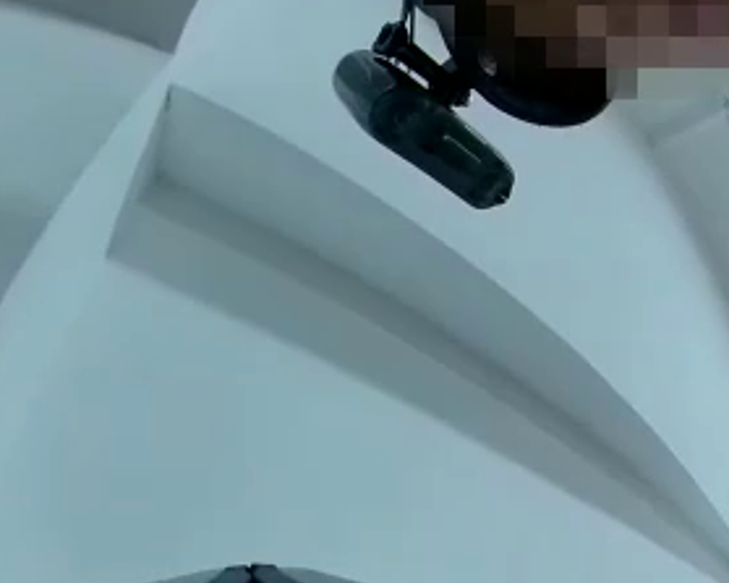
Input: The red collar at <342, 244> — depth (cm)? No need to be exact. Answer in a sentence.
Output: There isn't a red collar in this view.
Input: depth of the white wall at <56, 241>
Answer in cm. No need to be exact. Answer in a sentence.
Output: The white wall at <56, 241> sits about 25 centimetres away.
